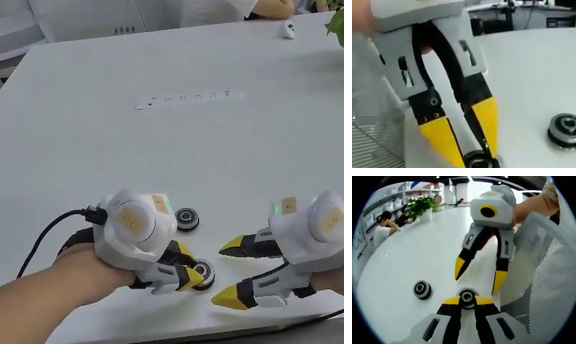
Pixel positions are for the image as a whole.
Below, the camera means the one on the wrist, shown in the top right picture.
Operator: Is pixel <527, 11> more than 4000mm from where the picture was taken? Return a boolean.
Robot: false
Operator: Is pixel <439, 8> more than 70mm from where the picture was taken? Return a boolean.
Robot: true
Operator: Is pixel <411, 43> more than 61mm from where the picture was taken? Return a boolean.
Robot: true
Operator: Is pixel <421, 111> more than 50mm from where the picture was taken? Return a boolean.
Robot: true
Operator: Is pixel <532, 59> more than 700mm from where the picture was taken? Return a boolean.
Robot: false
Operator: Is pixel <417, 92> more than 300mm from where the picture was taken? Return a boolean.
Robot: false
